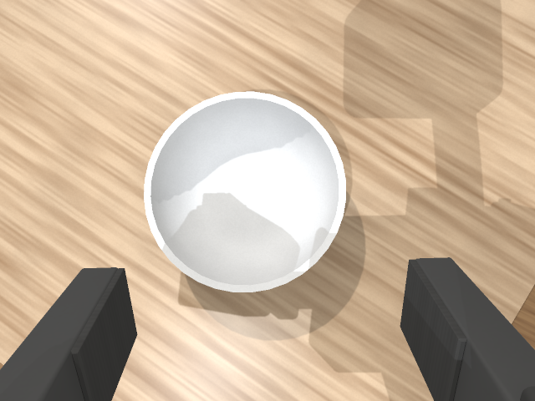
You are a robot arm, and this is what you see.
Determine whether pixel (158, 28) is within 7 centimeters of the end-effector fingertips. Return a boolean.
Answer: False
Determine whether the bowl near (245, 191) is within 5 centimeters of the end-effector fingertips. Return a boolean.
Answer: False
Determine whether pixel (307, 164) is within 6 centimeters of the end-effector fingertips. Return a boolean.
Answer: False
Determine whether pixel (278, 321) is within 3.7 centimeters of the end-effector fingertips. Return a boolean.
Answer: False
